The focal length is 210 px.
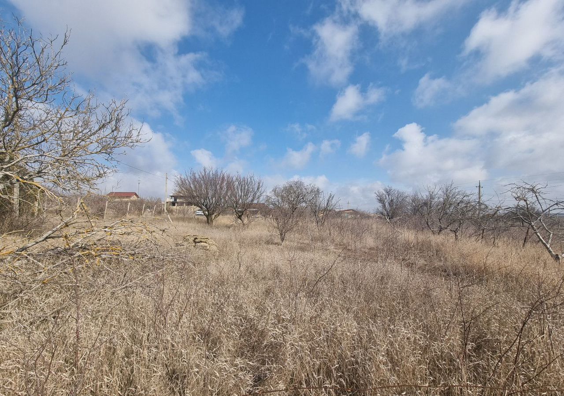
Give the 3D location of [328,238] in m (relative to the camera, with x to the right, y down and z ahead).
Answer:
(2.40, 2.12, 10.91)

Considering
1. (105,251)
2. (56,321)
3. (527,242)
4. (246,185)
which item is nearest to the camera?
(56,321)

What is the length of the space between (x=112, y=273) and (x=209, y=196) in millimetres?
16157

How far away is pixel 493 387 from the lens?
1.67 m

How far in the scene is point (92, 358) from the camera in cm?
187

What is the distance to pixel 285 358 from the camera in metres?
2.04

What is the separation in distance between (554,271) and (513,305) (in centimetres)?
264

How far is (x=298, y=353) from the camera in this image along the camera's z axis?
2.04 metres

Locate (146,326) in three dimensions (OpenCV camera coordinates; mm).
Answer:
(-1498, 1425, 2314)

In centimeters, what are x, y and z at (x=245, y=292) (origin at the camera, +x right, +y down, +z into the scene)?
(-59, 153, 338)

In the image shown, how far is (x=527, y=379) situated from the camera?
68.7 inches

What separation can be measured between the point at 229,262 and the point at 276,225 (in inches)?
242

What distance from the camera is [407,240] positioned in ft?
28.7

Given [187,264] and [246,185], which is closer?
[187,264]

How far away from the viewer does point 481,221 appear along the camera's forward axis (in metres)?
7.48

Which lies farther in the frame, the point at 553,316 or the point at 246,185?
the point at 246,185

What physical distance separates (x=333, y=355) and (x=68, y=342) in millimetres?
2609

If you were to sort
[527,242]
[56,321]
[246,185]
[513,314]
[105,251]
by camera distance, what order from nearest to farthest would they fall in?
[56,321]
[513,314]
[105,251]
[527,242]
[246,185]

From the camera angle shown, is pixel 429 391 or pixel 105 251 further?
pixel 105 251

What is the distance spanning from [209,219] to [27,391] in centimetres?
1839

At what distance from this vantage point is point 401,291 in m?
3.47

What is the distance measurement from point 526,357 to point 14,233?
929 cm

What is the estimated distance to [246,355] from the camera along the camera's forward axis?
7.18ft
